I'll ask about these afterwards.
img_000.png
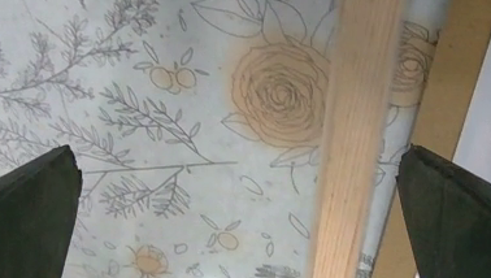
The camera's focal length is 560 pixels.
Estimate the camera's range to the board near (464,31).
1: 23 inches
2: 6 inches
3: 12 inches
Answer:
2
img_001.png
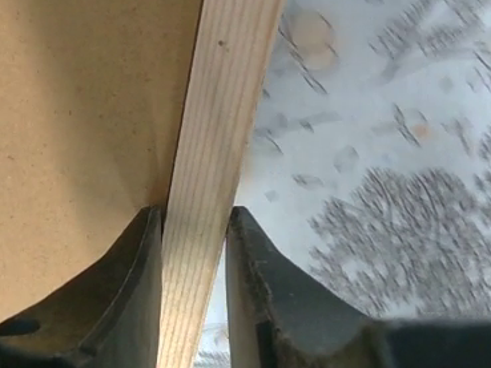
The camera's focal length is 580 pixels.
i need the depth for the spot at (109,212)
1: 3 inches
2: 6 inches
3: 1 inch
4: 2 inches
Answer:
2
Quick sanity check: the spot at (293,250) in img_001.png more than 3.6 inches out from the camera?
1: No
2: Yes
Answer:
2
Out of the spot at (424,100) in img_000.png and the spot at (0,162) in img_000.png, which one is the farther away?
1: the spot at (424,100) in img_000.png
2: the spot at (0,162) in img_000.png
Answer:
2
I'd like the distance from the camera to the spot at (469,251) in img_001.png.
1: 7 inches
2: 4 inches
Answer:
1
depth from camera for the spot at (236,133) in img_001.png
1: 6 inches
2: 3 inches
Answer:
1
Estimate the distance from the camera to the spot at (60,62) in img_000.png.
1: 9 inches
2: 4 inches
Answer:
1
